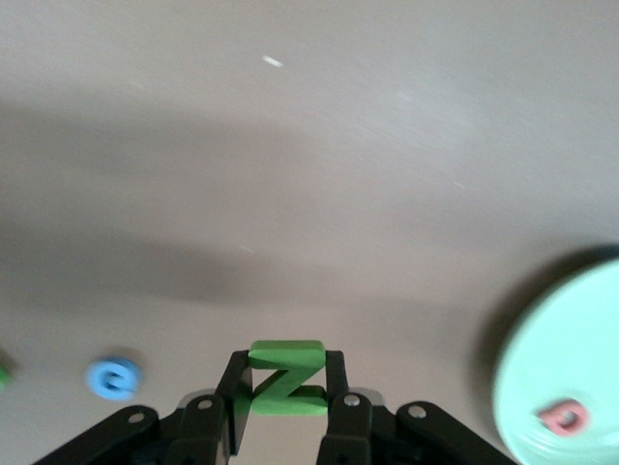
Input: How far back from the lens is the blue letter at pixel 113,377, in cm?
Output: 26.7 cm.
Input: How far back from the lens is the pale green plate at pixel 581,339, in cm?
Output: 28.6 cm.
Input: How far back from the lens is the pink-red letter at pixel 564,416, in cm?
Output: 30.2 cm.
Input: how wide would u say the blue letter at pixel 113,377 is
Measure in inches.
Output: 1.5 in.
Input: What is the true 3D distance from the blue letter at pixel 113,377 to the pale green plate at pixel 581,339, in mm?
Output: 352 mm.
